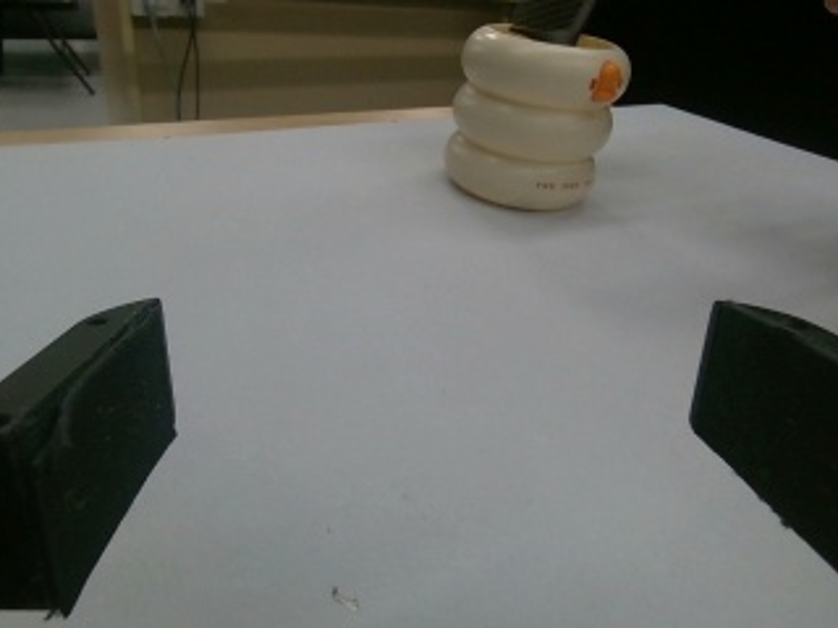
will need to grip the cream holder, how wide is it About 9.7 centimeters.
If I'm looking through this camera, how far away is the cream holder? About 32.7 centimeters.
